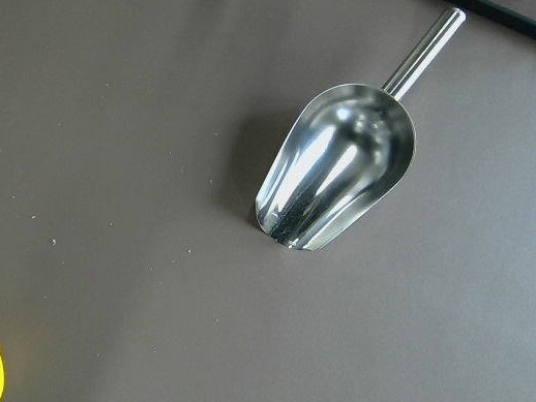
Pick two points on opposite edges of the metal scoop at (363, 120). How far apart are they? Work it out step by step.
Physical size ~ 8.8 cm
Edges: (331, 88), (408, 166)
Size in pixels = sqrt((408 - 331)**2 + (166 - 88)**2) = 110 px
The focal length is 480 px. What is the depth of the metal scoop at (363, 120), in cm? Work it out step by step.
Distance = focal length * physical size / size in pixels = 480 * 8.8 / 110 = 38.4 cm
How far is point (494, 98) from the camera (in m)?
0.442
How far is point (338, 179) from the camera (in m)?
0.399
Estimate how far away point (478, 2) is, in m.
0.443
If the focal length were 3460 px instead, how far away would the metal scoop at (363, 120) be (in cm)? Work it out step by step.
Distance = focal length * physical size / size in pixels = 3460 * 8.8 / 110 = 276.8 cm
